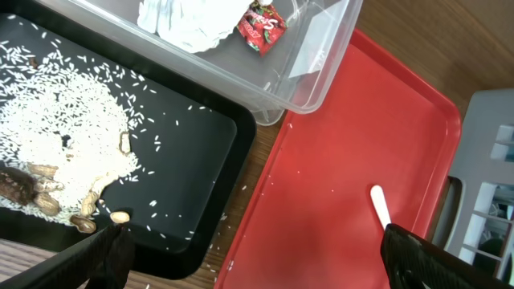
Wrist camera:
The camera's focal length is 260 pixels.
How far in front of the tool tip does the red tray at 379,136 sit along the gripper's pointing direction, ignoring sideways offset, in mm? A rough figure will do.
279 millimeters
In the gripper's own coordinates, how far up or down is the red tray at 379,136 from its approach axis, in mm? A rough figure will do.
down by 85 millimeters
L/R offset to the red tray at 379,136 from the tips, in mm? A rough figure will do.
right by 179 millimeters
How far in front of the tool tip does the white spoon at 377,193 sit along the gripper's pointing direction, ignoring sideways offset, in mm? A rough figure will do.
237 millimeters
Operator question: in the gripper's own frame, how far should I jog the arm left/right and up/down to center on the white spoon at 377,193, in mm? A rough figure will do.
right by 174 millimeters and down by 155 millimeters
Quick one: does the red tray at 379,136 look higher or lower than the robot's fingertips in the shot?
higher
